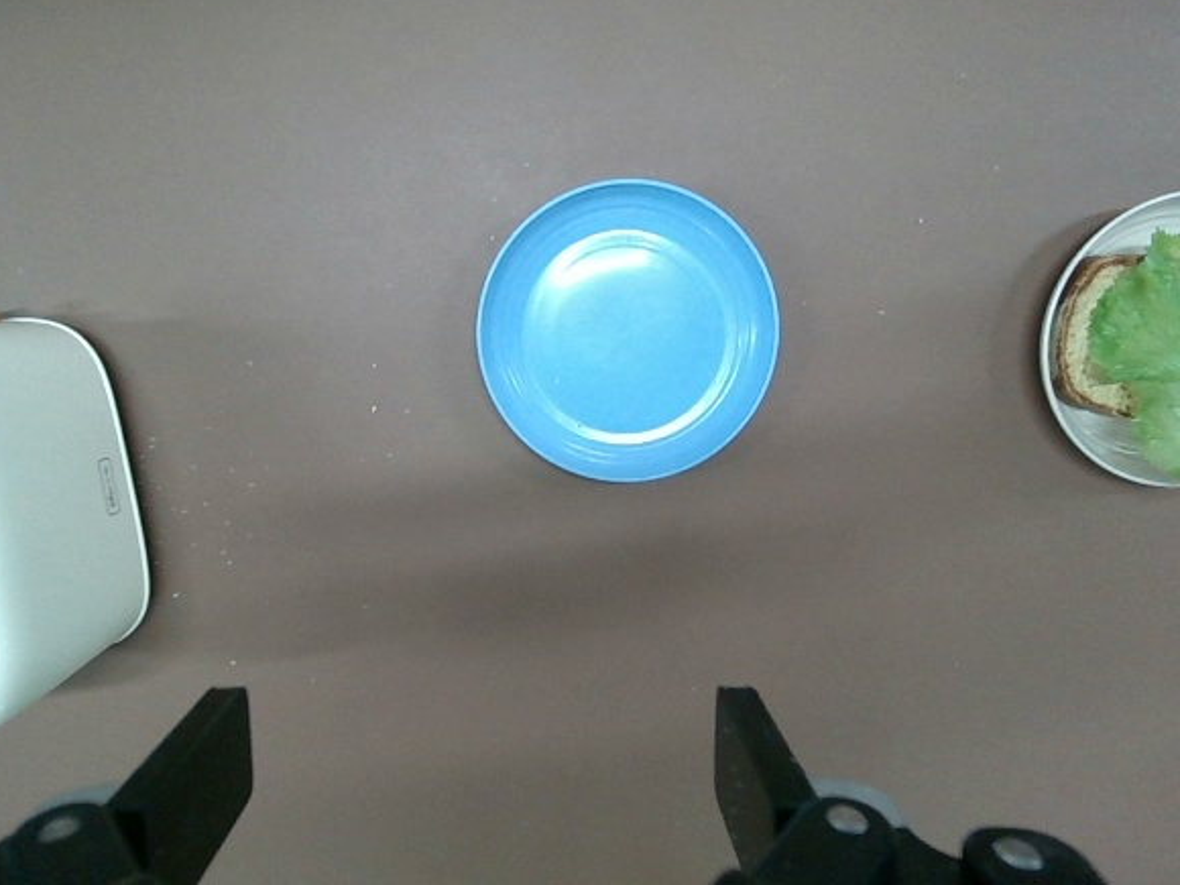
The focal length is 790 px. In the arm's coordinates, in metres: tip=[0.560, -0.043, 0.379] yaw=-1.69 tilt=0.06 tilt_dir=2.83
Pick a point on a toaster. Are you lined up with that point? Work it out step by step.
Toaster: pixel (11, 538)
Spot straight below the gripper: (527, 414)
Offset right in the image ≈ -0.271 m
Offset up in the image ≈ -0.039 m
Image right, in the arm's axes = (cos(yaw), sin(yaw)) = (cos(-1.69), sin(-1.69)) = (-0.119, -0.993)
Image up, in the arm's axes = (-sin(yaw), cos(yaw)) = (0.993, -0.119)
Move = offset right * image right + offset up * image up = -0.271 * (-0.119, -0.993) + (-0.039) * (0.993, -0.119) = (-0.006, 0.274) m
Goal = tip + move = (0.560, -0.043) + (-0.006, 0.274) = (0.554, 0.231) m
Length of the move = sqrt((-0.006)^2 + 0.274^2) = 0.274 m
Lined up (within 0.02 m)? 0.274 >= 0.02, so no
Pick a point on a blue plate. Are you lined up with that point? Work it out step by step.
Blue plate: pixel (625, 334)
Spot straight below the gripper: (527, 414)
Offset right in the image ≈ 0.067 m
Offset up in the image ≈ 0.052 m
Image right, in the arm's axes = (cos(yaw), sin(yaw)) = (cos(-1.69), sin(-1.69)) = (-0.119, -0.993)
Image up, in the arm's axes = (-sin(yaw), cos(yaw)) = (0.993, -0.119)
Move = offset right * image right + offset up * image up = 0.067 * (-0.119, -0.993) + 0.052 * (0.993, -0.119) = (0.044, -0.073) m
Goal = tip + move = (0.560, -0.043) + (0.044, -0.073) = (0.604, -0.116) m
Length of the move = sqrt(0.044^2 + (-0.073)^2) = 0.085 m
Lined up (within 0.02 m)? 0.085 >= 0.02, so no
